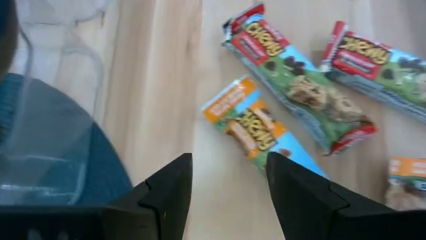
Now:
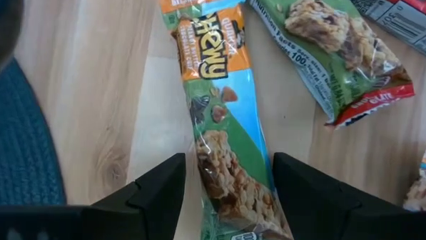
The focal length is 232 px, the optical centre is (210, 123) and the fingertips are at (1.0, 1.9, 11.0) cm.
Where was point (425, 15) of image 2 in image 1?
[372, 81]
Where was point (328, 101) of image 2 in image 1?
[323, 139]
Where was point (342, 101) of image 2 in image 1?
[331, 139]
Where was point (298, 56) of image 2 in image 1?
[299, 112]
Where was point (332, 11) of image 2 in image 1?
[315, 85]
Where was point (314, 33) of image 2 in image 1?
[306, 99]
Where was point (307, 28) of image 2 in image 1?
[301, 96]
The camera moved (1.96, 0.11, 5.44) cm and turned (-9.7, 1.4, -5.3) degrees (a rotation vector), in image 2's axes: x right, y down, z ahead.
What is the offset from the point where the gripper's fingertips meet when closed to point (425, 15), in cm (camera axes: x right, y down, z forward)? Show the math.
In image 1: (372, 81)
Lens distortion: small
With the camera's turn undone = (372, 81) rotated by (9.7, -1.4, 5.3) degrees = (375, 56)
Shift in x = 375 - 425 = -50 px
Pixels from centre = 375 - 210 = 165 px
Depth = (focal length * move right - pixels from centre * move ahead) / shift = (232 * 1.96 - 165 * 5.44) / (-50) = (454.72 - 897.6) / (-50) = -442.88 / (-50) = 8.9 cm
Right of the camera = (x - centre x) * depth / focal length = (425 - 210) * 8.9 / 232 = 8.2 cm
Down from the camera = (y - centre y) * depth / focal length = (15 - 123) * 8.9 / 232 = -4.1 cm
Offset = (right, down, depth) - fingertips = (8.2, -4.1, 8.9) - (1.0, 1.9, 11.0) = (7.2, -6.0, -2.1) cm
If I closed now, would that point be between the fingertips? no
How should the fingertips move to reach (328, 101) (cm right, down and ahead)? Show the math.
In image 1: (323, 139)
Lens distortion: small
With the camera's turn undone = (323, 139) rotated by (9.7, -1.4, 5.3) degrees = (316, 110)
Shift in x = 316 - 328 = -12 px
Pixels from centre = 316 - 210 = 106 px
Depth = (focal length * move right - pixels from centre * move ahead) / shift = (232 * 1.96 - 106 * 5.44) / (-12) = (454.72 - 576.64) / (-12) = -121.92 / (-12) = 10.2 cm
Right of the camera = (x - centre x) * depth / focal length = (328 - 210) * 10.2 / 232 = 5.2 cm
Down from the camera = (y - centre y) * depth / focal length = (101 - 123) * 10.2 / 232 = -1.0 cm
Offset = (right, down, depth) - fingertips = (5.2, -1.0, 10.2) - (1.0, 1.9, 11.0) = (4.2, -2.9, -0.8) cm
If I closed now, would that point be between the fingertips? no
